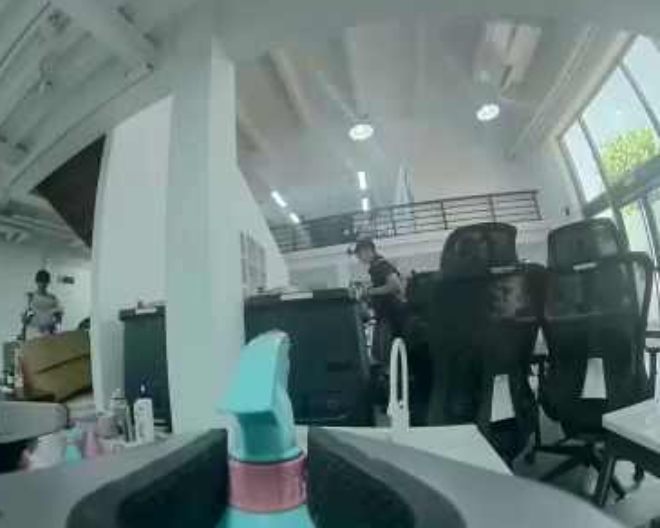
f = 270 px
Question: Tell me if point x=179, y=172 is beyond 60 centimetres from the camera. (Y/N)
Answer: Y

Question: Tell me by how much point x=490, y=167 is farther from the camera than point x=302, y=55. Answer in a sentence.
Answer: The front-to-back separation from point x=302, y=55 back to point x=490, y=167 is 164 centimetres.

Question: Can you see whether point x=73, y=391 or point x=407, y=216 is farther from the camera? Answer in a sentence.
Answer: Measured from the camera, the farther of point x=73, y=391 and point x=407, y=216 is point x=407, y=216.

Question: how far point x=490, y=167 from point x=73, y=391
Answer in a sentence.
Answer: A straight line from point x=490, y=167 to point x=73, y=391 would be 739 centimetres long.

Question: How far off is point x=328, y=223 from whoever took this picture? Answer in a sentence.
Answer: Point x=328, y=223 sits 620 centimetres from the camera.

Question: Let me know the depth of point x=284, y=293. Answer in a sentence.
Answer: The camera sees point x=284, y=293 at a depth of 105 centimetres.

